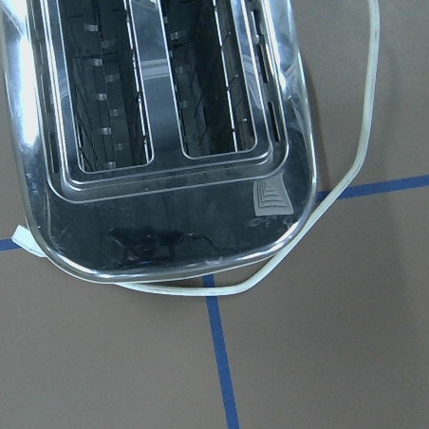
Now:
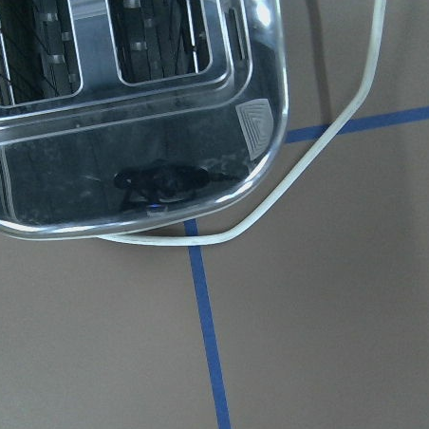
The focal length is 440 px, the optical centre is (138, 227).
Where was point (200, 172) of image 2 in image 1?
[249, 229]
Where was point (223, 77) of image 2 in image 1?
[265, 154]
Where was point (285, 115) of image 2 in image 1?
[315, 185]
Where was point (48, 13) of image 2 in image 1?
[100, 94]
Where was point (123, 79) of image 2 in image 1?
[186, 153]
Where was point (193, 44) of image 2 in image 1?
[233, 127]
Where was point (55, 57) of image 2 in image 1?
[105, 129]
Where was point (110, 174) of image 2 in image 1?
[176, 229]
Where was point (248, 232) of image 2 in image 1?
[260, 284]
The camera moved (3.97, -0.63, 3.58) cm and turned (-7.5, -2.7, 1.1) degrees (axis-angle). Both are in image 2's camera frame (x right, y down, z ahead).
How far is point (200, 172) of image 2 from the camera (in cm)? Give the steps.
In image 1: (249, 229)
Lens distortion: small
Without the rotation = (249, 229) rotated by (7.5, 2.7, -1.1) degrees = (272, 168)
Shift in x = 272 - 200 = 72 px
Pixels from centre = 272 - 138 = 134 px
Depth = (focal length * move right - pixels from centre * move ahead) / shift = (440 * 3.97 - 134 * 3.58) / 72 = (1746.8 - 479.72) / 72 = 1267.08 / 72 = 17.6 cm
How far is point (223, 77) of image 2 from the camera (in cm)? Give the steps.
In image 1: (265, 154)
Lens distortion: small
Without the rotation = (265, 154) rotated by (7.5, 2.7, -1.1) degrees = (290, 89)
Shift in x = 290 - 223 = 67 px
Pixels from centre = 290 - 138 = 152 px
Depth = (focal length * move right - pixels from centre * move ahead) / shift = (440 * 3.97 - 152 * 3.58) / 67 = (1746.8 - 544.16) / 67 = 1202.64 / 67 = 17.9 cm
